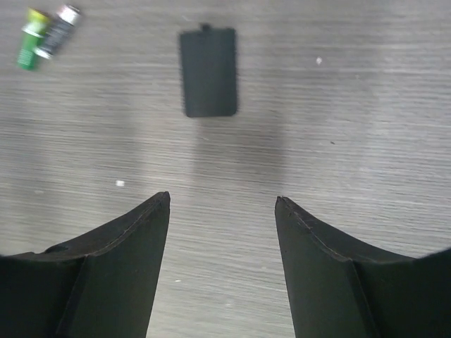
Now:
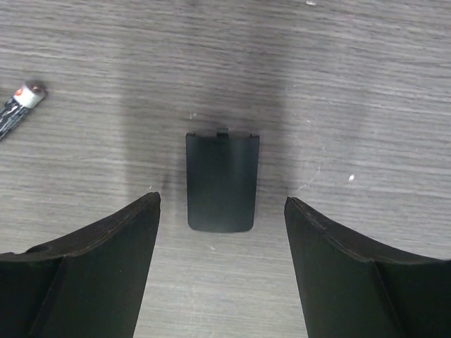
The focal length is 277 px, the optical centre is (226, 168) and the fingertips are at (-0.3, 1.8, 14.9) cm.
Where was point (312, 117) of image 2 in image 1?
[278, 9]
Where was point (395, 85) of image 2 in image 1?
out of view
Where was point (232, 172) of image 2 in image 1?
[215, 62]
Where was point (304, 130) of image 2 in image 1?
[273, 21]
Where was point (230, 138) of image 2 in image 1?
[212, 32]
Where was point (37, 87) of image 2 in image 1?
[73, 7]
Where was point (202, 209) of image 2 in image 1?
[196, 101]
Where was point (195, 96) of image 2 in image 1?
[185, 1]
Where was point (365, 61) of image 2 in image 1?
out of view
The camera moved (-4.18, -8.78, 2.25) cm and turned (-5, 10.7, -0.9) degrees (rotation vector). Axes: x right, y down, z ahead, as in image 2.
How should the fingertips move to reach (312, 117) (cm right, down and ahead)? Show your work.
Match in image 1: (278, 9)
Lens distortion: small
Without the rotation = (278, 9) rotated by (5, -10.7, 0.9) degrees = (230, -21)
Shift in y = -21 − 117 = -138 px
Pixels from centre = -21 − 168 = -189 px
Depth = (focal length × move down − pixels from centre × move ahead) ÷ shift = (277 × (-8.78) − (-189) × 2.25) ÷ (-138) = (-2432.06 − (-425.25)) ÷ (-138) = -2006.81 ÷ (-138) = 14.5 cm
Right of the camera = (x − centre x) × depth ÷ focal length = (312 − 226) × 14.5 ÷ 277 = 4.5 cm
Down from the camera = (y − centre y) × depth ÷ focal length = (117 − 168) × 14.5 ÷ 277 = -2.7 cm
From the fingertips = (right, down, depth) − fingertips = (4.5, -2.7, 14.5) − (-0.3, 1.8, 14.9) = (4.8, -4.5, -0.4) cm
Between the fingers? no
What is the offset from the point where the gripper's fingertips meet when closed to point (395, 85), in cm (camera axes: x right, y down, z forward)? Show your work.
Match in image 1: out of view, so can't triangulate
Depth ≈ 13.6 cm
Right of the camera = (x − centre x) × depth ÷ focal length = (395 − 226) × 13.6 ÷ 277 = 8.3 cm
Down from the camera = (y − centre y) × depth ÷ focal length = (85 − 168) × 13.6 ÷ 277 = -4.1 cm
From the fingertips = (right, down, depth) − fingertips = (8.3, -4.1, 13.6) − (-0.3, 1.8, 14.9) = (8.6, -5.9, -1.3) cm
Between the fingers? no
